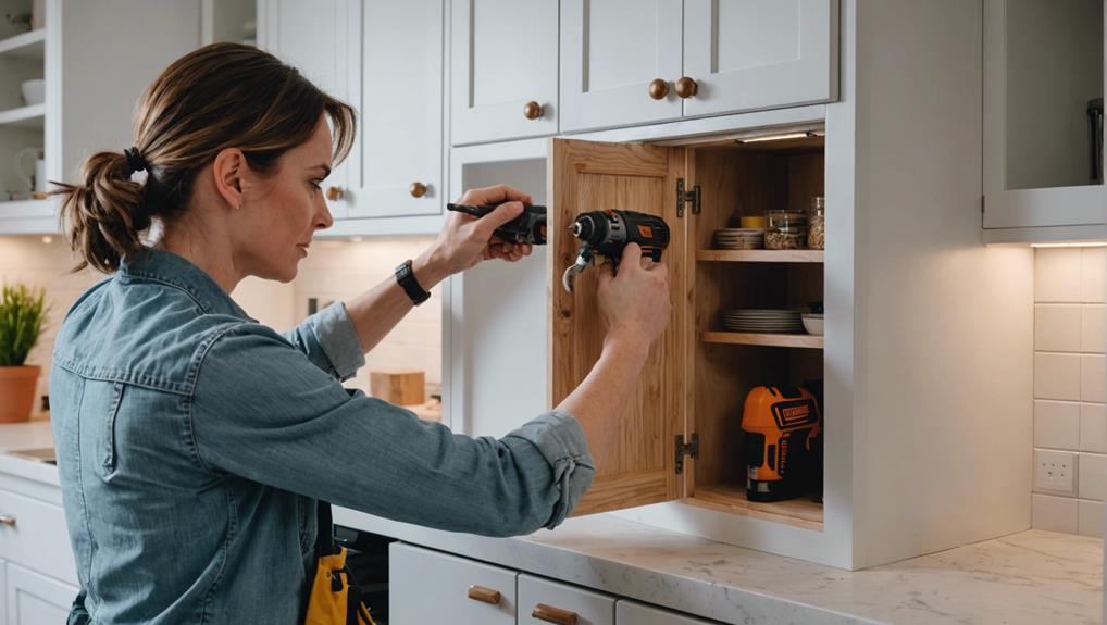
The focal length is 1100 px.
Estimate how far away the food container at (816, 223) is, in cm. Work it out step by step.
Edges: (816, 196), (816, 250)
True size across the line of sight ≈ 9.4 cm
Size in pixels = 250 - 196 = 54 px
Depth = focal length × true size / size in pixels = 1100 × 9.4 / 54 = 191.5 cm
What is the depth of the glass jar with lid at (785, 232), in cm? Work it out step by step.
Edges: (764, 229), (807, 229)
True size across the line of sight ≈ 7.9 cm
Size in pixels = 807 - 764 = 43 px
Depth = focal length × true size / size in pixels = 1100 × 7.9 / 43 = 202.1 cm
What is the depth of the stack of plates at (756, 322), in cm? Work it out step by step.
Edges: (720, 320), (801, 320)
True size across the line of sight ≈ 15.2 cm
Size in pixels = 801 - 720 = 81 px
Depth = focal length × true size / size in pixels = 1100 × 15.2 / 81 = 206.4 cm
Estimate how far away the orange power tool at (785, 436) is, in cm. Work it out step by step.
Edges: (780, 385), (780, 500)
True size across the line of sight ≈ 21.2 cm
Size in pixels = 500 - 385 = 115 px
Depth = focal length × true size / size in pixels = 1100 × 21.2 / 115 = 202.8 cm
